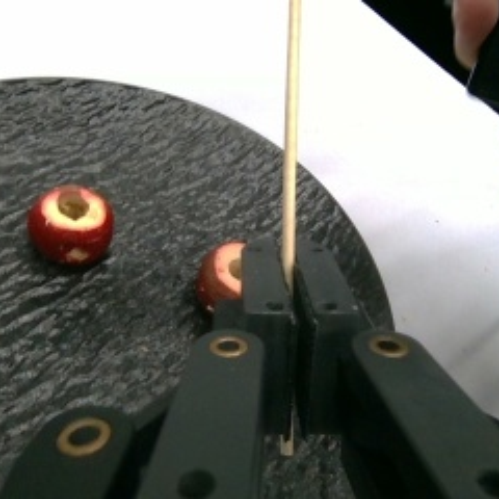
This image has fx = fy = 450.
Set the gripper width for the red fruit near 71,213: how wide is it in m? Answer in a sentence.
I'd say 0.028 meters.
